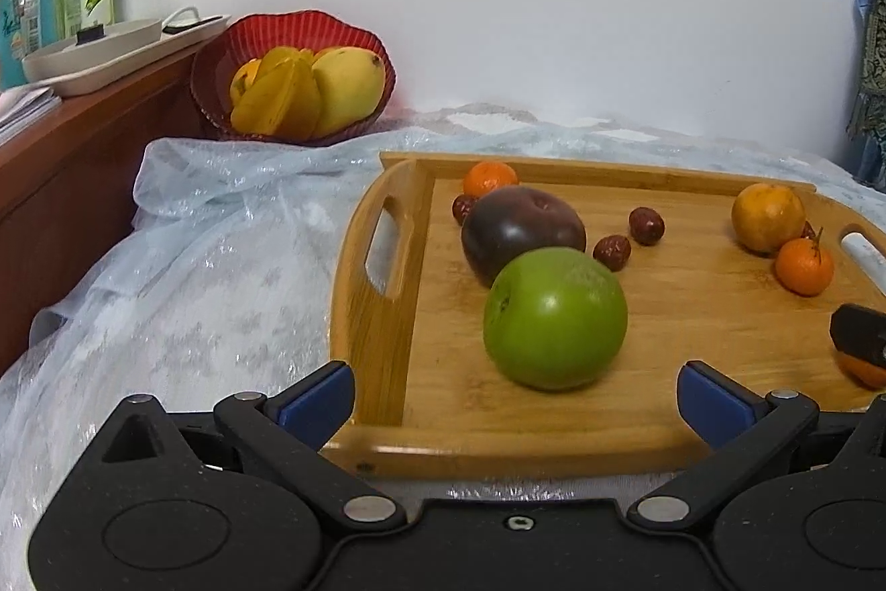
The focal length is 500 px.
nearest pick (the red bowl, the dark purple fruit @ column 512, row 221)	the dark purple fruit
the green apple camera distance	185 mm
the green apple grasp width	58 mm
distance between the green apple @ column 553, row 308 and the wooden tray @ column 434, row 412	67 mm
